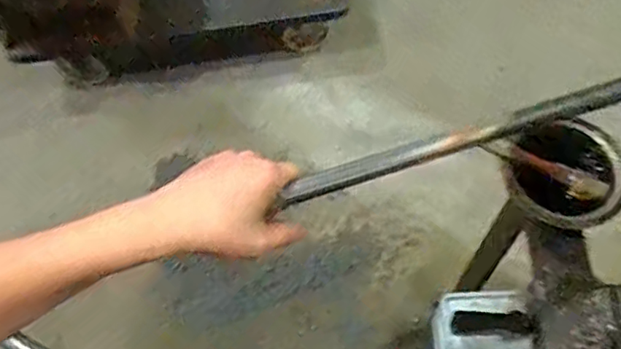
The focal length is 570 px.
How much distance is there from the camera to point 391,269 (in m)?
1.37

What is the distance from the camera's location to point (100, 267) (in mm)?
363

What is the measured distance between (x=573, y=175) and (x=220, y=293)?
35.13 inches

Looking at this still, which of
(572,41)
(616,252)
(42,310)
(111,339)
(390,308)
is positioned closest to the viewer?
(42,310)

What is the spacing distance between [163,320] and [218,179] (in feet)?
3.08

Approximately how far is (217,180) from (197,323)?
950mm

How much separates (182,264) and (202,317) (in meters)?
0.12

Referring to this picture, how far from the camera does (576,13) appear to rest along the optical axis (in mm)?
1460

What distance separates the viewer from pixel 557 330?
0.57 m

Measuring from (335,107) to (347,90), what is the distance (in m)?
0.06

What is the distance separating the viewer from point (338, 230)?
1.40 meters

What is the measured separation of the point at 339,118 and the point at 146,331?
801 millimetres

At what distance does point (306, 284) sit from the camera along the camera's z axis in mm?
1334

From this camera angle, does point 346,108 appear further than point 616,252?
Yes

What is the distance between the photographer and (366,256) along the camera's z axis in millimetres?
1366

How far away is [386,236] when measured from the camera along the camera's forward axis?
138.6 cm

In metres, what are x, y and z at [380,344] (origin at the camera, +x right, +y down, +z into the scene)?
(0.162, 0.394, 1.314)

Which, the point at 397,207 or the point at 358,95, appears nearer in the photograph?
the point at 397,207

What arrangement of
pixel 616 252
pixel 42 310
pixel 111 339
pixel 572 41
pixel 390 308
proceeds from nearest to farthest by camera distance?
pixel 42 310
pixel 616 252
pixel 111 339
pixel 390 308
pixel 572 41

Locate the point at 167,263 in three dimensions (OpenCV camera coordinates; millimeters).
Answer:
(-306, 191, 1241)

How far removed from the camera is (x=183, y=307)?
126.2 cm

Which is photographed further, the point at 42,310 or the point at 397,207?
the point at 397,207

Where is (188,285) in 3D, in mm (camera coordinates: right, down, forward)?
(-267, 245, 1268)
